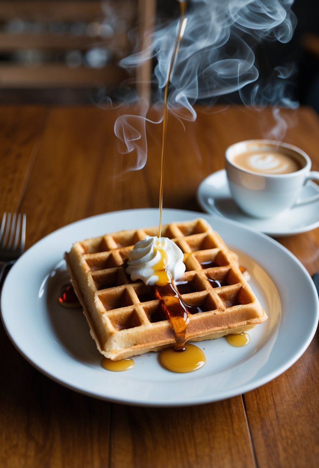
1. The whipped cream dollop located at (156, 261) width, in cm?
4.3 cm
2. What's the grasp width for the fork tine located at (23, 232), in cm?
0.3 cm
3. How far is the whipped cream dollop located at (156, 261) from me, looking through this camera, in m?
0.532 m
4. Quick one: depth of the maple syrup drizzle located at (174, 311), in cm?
51.3 cm
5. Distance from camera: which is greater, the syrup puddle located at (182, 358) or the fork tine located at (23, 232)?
the fork tine
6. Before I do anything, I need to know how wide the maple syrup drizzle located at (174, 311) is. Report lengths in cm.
1.7 cm
